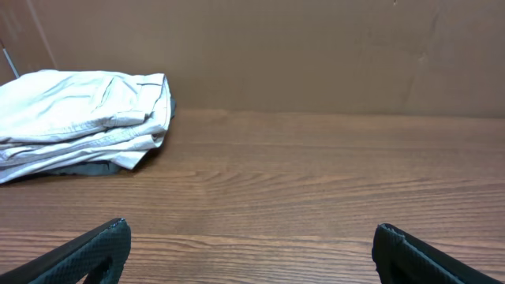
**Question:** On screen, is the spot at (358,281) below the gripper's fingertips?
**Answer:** yes

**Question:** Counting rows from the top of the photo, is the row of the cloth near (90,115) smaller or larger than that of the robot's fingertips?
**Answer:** smaller

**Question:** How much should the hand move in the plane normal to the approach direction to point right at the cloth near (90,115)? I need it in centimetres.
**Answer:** 24.7 centimetres left and 6.0 centimetres down

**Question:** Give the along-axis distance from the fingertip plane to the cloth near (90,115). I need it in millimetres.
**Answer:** 292 millimetres

